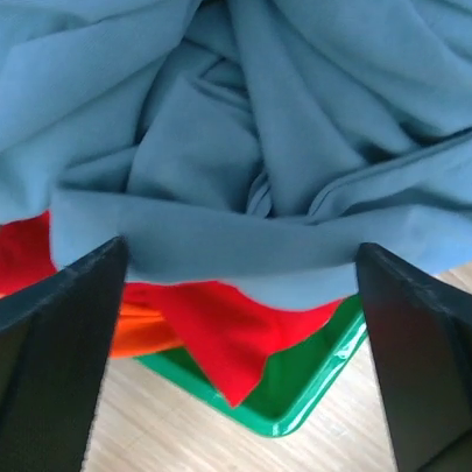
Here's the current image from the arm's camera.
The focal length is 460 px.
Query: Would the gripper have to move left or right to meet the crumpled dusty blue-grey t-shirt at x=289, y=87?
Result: right
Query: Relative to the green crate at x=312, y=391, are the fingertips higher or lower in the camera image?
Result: higher
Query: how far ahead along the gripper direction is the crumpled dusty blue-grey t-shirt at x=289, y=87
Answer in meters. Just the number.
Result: 0.042
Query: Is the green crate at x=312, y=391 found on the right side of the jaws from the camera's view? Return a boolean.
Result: true
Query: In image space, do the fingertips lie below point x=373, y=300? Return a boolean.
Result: false
